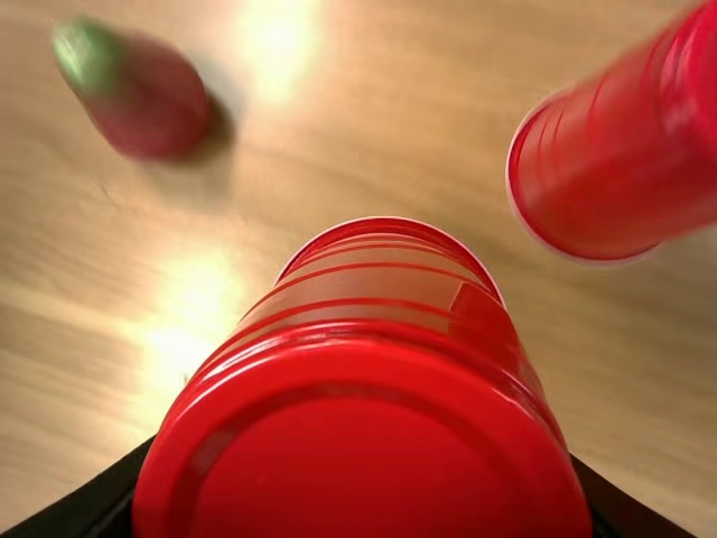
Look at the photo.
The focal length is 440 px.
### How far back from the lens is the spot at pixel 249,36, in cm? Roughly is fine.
25 cm.

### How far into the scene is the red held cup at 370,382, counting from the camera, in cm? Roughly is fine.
5 cm.

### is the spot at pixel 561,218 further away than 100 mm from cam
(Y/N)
Y.

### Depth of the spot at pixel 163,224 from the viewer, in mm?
252 mm.

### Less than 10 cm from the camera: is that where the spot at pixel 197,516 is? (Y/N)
Y.

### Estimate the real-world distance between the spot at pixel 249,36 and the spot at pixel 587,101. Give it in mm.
185 mm.

